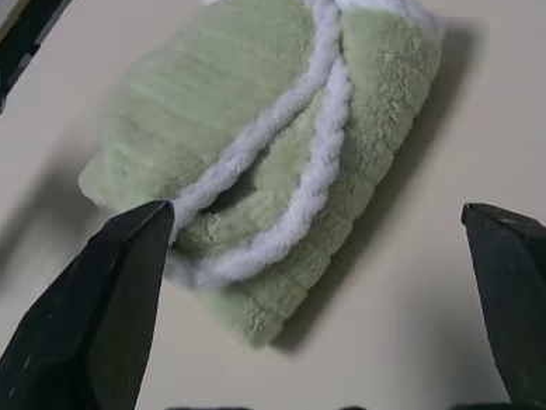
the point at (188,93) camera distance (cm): 19
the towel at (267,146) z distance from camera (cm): 17
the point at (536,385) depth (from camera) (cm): 9
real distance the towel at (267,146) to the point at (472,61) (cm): 7
